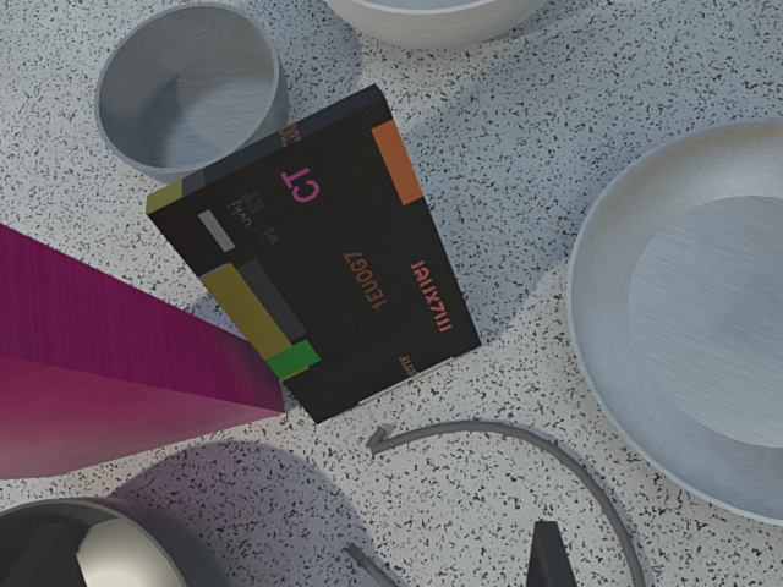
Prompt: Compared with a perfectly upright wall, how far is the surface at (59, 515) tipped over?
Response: ~13 deg

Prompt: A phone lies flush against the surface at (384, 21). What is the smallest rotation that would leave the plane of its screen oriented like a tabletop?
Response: ~87 deg

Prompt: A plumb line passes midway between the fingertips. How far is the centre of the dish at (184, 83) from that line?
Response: ~22.8 centimetres

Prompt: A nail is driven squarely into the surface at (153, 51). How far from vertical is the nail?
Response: ~81 deg

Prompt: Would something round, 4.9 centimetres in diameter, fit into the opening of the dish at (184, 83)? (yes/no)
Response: yes

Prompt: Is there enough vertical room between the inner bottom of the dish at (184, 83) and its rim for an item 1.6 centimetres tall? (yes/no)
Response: yes

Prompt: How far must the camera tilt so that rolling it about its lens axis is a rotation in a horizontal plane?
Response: ~18 deg

